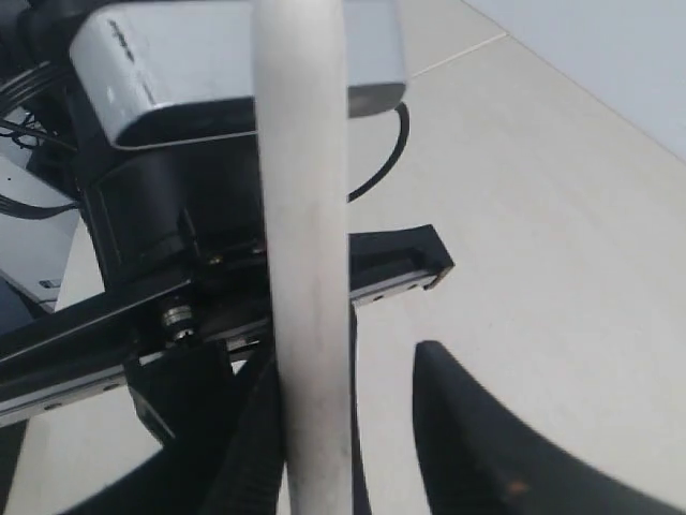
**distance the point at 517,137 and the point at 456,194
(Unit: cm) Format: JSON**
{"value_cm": 10.2}

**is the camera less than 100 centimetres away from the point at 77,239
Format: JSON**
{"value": true}

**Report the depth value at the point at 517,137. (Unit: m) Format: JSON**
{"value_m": 0.588}

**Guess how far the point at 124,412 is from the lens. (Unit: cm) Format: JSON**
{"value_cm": 51.2}

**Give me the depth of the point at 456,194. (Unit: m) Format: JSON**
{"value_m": 0.561}

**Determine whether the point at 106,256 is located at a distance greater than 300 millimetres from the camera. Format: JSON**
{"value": false}

